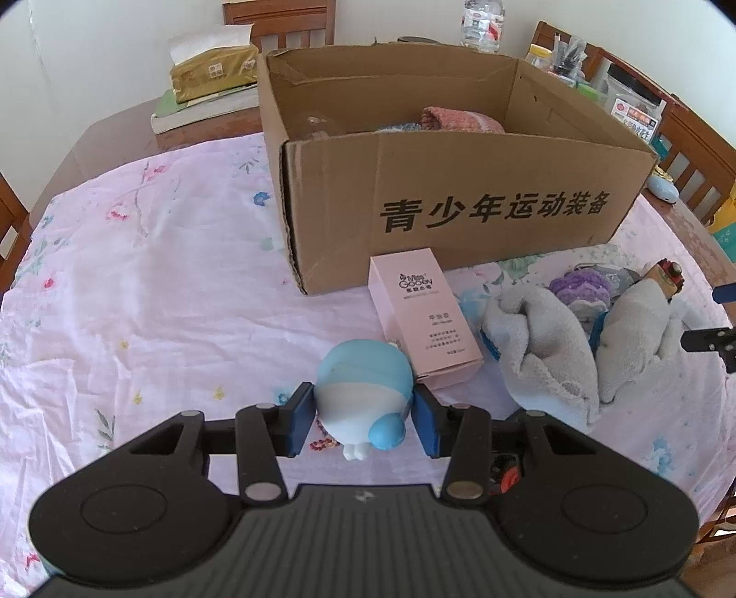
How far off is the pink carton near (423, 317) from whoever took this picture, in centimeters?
It's 17.4 cm away.
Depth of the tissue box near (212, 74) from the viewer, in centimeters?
Estimated at 36.0 cm.
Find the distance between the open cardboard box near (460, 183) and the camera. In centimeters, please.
Roughly 16.8 cm.
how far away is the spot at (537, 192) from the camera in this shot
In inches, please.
7.3 in.
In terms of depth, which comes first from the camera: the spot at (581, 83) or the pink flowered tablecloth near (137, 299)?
The pink flowered tablecloth near (137, 299) is closest.
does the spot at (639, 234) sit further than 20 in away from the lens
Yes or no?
No
